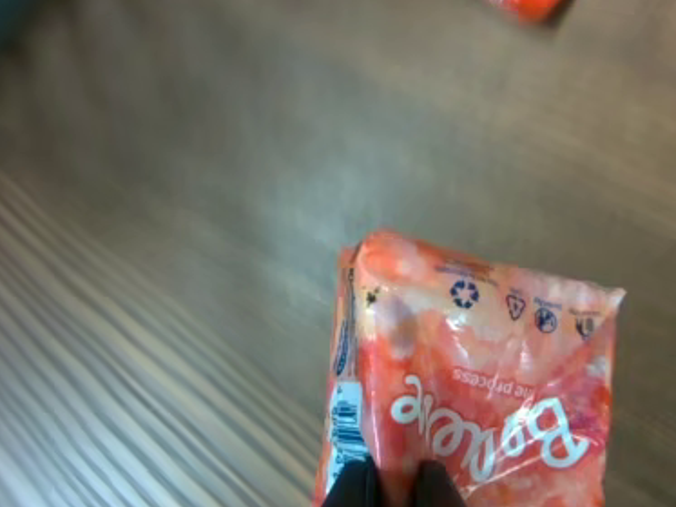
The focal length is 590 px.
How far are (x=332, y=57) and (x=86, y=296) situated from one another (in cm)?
14.4

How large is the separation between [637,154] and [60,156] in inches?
9.73

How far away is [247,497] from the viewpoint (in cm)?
20.7

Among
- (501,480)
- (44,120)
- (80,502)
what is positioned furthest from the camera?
(44,120)

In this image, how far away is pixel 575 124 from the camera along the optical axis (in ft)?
0.689

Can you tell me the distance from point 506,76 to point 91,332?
195mm

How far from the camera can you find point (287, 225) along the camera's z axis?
235 millimetres

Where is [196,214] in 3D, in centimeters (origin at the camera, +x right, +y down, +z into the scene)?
(-5.7, -1.6, 25.1)

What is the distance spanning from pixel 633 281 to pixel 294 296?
121mm

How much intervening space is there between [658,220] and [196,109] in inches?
7.65

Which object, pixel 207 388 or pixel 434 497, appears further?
pixel 207 388

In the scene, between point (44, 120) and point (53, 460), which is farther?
point (44, 120)

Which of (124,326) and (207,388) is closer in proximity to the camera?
(207,388)

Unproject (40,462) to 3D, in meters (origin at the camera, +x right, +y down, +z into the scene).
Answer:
(-0.115, 0.082, 0.238)

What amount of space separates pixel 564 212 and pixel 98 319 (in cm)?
18.8

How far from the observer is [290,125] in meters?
0.249

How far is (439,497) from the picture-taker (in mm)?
75

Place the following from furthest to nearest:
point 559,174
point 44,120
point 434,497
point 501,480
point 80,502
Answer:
point 44,120 → point 80,502 → point 559,174 → point 501,480 → point 434,497

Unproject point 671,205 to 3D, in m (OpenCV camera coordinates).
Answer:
(0.114, -0.017, 0.190)

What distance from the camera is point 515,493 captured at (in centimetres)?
9.8

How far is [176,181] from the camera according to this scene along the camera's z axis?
0.259 meters

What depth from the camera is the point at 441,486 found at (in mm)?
79

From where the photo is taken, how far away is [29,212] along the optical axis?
280mm
